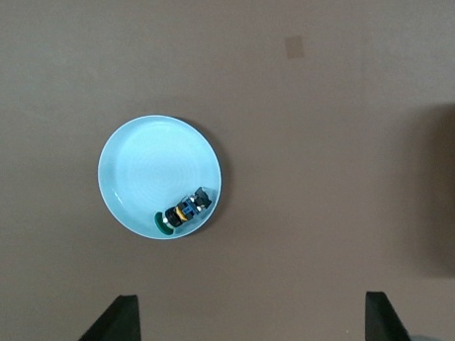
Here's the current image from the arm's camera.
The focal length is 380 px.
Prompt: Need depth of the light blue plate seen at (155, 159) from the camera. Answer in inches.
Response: About 22.4 in.

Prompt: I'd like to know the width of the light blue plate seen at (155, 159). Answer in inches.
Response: About 7.2 in.

